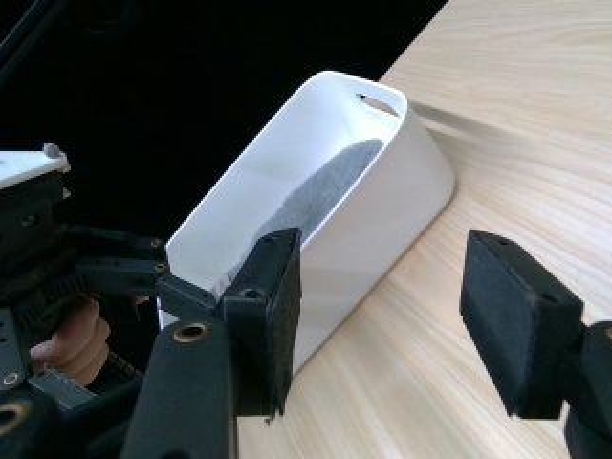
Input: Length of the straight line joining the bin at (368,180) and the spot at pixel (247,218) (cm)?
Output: 22.3 cm.
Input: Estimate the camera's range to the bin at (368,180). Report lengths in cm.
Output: 28.6 cm.
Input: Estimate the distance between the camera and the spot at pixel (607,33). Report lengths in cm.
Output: 31.9 cm.
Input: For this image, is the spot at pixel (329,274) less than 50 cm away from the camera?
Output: Yes.
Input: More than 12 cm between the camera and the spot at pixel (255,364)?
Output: No.
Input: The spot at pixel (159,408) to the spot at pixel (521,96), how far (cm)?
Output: 38.8 cm.
